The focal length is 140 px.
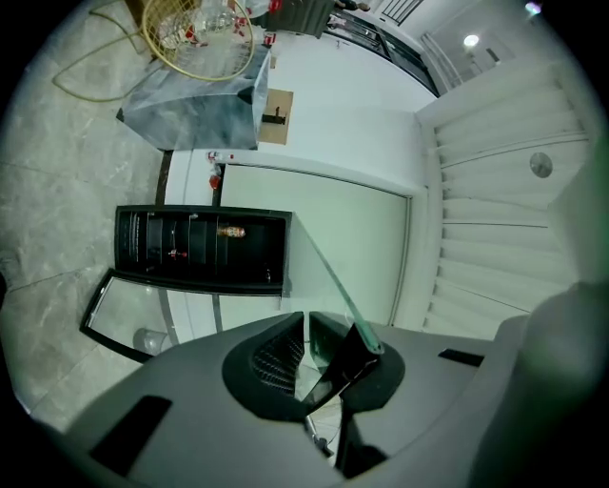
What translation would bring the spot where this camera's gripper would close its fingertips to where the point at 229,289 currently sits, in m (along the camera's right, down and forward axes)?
(-0.328, 0.142, 0.441)

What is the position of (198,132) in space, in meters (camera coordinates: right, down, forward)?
(-0.617, -0.643, 0.584)

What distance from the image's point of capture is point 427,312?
4.512 ft

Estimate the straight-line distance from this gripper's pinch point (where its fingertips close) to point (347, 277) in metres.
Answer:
1.373

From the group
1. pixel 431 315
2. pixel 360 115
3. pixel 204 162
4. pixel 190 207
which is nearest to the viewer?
pixel 190 207

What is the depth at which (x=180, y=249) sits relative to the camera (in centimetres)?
75.9

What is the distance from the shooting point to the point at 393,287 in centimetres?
157.3

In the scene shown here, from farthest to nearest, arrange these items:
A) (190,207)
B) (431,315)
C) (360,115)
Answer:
1. (431,315)
2. (360,115)
3. (190,207)

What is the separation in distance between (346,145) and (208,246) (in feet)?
4.243

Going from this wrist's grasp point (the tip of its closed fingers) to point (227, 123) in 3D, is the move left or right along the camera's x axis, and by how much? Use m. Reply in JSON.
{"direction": "left", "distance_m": 0.410}

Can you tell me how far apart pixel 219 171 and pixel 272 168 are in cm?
47.9

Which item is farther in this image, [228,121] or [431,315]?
[431,315]

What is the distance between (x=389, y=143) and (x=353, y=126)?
429 millimetres

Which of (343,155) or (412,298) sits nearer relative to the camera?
(343,155)

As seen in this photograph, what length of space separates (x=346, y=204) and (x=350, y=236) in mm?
312

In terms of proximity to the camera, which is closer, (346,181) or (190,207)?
(190,207)

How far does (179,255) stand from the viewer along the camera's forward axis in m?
0.703

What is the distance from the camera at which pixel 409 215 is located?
1.475m

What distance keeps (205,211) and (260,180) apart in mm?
656

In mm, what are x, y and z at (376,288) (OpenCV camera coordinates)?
(812, 515, 1499)

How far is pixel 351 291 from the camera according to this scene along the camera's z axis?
4.645 ft

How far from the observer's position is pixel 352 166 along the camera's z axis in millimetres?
1069

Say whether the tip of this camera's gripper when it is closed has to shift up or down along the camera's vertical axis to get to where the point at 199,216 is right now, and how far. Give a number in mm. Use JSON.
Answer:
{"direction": "up", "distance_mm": 194}

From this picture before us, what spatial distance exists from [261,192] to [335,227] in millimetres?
719

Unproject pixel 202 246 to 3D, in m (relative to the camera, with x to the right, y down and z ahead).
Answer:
(-0.655, 0.020, 0.795)

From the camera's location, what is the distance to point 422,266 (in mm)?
1360

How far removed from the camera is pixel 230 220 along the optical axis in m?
0.740
